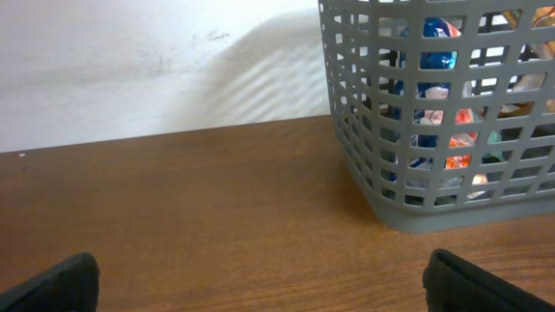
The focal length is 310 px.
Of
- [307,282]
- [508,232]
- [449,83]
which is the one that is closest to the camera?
[449,83]

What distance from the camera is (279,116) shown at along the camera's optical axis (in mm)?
633

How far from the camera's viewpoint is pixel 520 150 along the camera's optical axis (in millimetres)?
272

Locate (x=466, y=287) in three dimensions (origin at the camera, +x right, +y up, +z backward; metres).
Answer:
(0.047, -0.033, -0.078)

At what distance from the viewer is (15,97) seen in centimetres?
56.7

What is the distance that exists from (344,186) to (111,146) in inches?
17.62

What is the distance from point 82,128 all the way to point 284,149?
405 mm

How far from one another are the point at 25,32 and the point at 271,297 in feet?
1.93

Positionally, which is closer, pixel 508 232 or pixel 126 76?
pixel 508 232

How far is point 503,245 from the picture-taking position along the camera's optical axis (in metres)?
0.31

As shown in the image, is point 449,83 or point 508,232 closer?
point 449,83

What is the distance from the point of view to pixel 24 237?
38.4 centimetres

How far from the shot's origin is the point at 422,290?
280mm

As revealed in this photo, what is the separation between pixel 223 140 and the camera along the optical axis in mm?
576

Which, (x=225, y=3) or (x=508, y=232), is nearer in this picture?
(x=508, y=232)

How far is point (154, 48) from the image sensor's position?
1.799 feet

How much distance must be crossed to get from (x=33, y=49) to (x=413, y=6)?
0.61 metres

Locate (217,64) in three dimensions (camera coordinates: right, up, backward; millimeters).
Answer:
(-109, 167, -571)

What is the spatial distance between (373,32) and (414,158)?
121mm

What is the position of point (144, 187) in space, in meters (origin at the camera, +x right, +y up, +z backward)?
(-0.198, -0.047, -0.461)

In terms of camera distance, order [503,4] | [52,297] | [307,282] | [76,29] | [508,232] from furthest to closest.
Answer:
1. [76,29]
2. [508,232]
3. [307,282]
4. [503,4]
5. [52,297]

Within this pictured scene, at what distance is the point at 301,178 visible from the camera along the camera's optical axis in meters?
0.45

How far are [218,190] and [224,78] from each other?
24.2 centimetres
